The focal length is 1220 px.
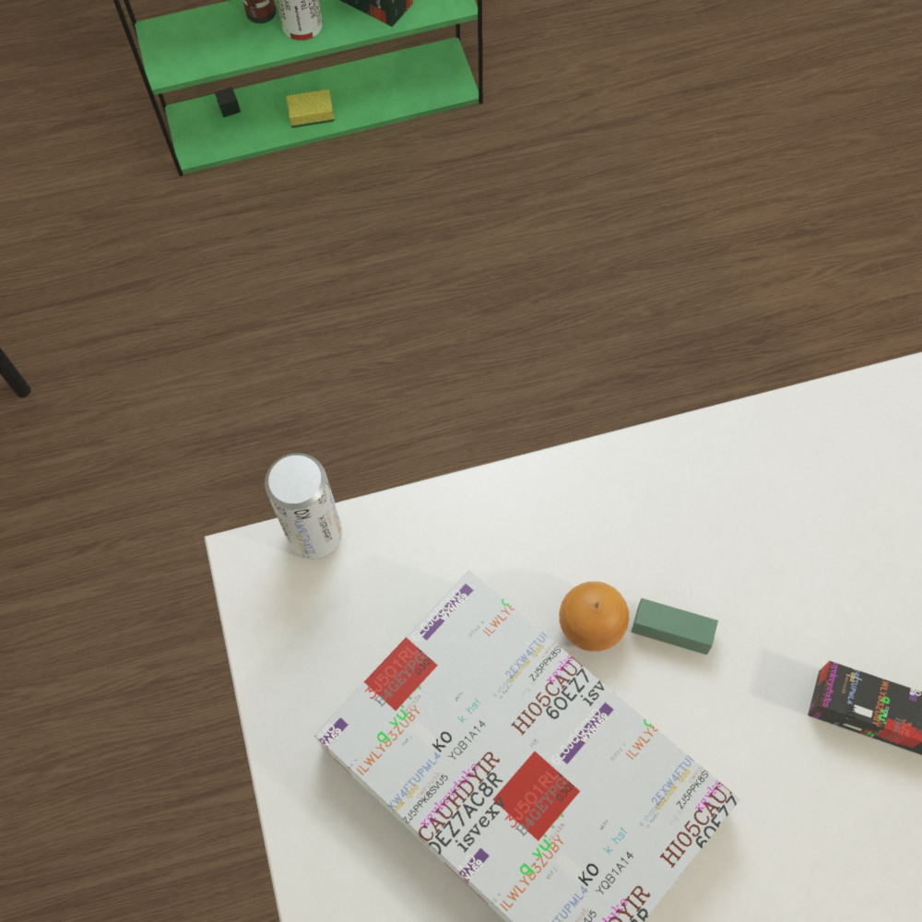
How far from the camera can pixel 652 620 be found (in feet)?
3.597

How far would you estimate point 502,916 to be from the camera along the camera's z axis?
3.299 feet

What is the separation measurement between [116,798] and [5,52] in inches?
61.93

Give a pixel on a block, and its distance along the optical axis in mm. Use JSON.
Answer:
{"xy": [674, 626], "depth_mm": 1094}

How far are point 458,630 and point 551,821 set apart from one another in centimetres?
17.9

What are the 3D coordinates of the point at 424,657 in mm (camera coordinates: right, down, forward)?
(-32, 171, 1061)

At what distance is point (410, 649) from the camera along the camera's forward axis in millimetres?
1064

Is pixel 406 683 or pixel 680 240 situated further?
pixel 680 240

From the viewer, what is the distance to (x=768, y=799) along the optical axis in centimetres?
105.9

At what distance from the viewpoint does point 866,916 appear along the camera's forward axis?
101.9 centimetres

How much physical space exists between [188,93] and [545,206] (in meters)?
0.775

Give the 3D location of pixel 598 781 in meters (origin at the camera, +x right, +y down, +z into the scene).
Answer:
(0.115, 0.266, 1.015)

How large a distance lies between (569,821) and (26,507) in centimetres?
142.3

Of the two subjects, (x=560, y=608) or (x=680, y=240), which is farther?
(x=680, y=240)

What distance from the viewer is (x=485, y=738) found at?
1032 mm

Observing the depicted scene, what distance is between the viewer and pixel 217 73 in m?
2.200

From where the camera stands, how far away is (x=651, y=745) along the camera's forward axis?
1026 millimetres

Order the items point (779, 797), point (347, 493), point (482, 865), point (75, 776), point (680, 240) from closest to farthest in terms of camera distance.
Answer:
point (482, 865)
point (779, 797)
point (75, 776)
point (347, 493)
point (680, 240)
